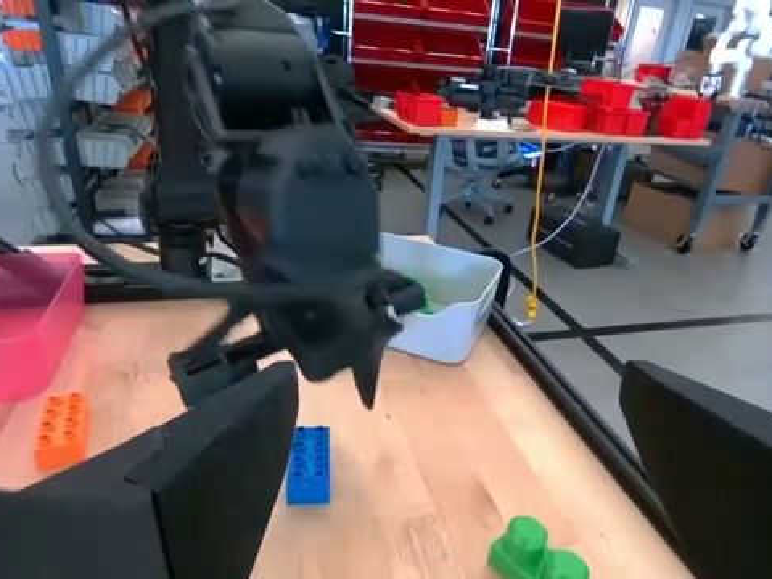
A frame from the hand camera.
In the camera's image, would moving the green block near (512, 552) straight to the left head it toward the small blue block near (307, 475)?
yes

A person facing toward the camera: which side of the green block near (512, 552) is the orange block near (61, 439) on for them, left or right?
right

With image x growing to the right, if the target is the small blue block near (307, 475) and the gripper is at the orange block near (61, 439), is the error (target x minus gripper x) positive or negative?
positive

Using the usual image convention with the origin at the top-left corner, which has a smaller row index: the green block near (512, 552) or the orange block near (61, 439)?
the orange block

